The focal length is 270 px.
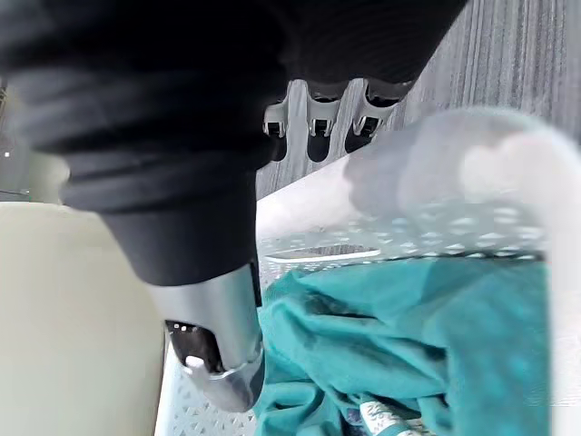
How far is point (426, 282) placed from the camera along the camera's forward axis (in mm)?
137

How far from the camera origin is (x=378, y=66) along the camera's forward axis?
2.66 inches

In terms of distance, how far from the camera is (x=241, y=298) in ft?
0.218

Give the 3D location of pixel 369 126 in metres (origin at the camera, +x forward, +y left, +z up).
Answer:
(0.139, -0.043, 0.052)

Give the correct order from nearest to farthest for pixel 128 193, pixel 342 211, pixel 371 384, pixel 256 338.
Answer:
pixel 128 193 < pixel 256 338 < pixel 342 211 < pixel 371 384

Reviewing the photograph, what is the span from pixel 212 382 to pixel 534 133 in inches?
3.86

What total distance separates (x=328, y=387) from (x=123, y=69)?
191mm

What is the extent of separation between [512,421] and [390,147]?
0.102m

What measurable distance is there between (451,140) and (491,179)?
0.055 ft

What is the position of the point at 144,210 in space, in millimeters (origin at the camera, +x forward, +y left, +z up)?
(49, 25, 3)

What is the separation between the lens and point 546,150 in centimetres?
6.0

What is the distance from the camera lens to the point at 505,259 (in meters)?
0.113

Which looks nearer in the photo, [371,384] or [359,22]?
[359,22]

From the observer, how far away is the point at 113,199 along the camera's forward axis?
0.159ft

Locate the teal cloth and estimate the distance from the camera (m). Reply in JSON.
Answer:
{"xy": [408, 336], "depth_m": 0.130}

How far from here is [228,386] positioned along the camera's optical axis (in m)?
0.075

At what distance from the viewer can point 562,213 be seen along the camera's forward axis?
68 millimetres

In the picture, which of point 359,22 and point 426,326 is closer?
point 359,22
